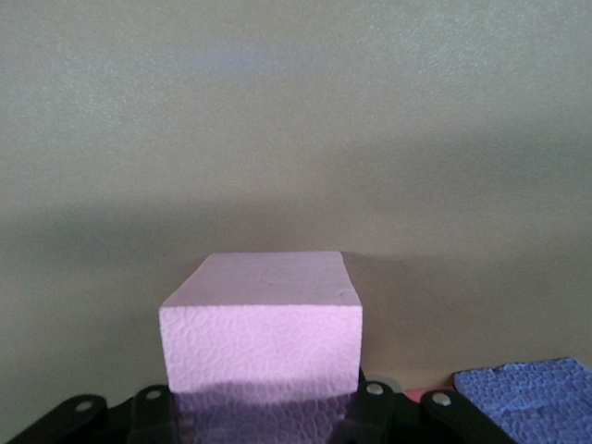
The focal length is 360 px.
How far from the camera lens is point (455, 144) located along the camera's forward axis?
15.1 centimetres

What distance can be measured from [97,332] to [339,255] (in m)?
0.13

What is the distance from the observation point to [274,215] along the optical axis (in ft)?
0.53

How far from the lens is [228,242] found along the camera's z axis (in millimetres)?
167

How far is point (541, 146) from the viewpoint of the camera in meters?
0.15

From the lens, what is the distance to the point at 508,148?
151 millimetres

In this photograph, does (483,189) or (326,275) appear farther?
(483,189)

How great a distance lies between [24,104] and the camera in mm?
156

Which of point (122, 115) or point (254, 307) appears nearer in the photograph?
point (254, 307)

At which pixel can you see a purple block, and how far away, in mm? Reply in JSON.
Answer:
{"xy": [527, 392], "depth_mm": 161}

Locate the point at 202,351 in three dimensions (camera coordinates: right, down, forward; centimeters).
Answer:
(-2.9, 3.9, 10.9)

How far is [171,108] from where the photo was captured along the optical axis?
0.15m

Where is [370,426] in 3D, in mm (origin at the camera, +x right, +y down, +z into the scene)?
(18, 51, 89)

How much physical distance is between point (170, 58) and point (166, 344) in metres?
0.11

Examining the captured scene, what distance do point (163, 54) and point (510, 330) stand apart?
202 millimetres

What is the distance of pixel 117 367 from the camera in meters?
0.19

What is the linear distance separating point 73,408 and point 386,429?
0.289ft

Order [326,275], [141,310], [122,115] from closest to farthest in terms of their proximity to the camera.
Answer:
1. [326,275]
2. [122,115]
3. [141,310]

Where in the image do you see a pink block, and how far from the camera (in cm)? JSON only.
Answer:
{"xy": [262, 329], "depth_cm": 10.8}
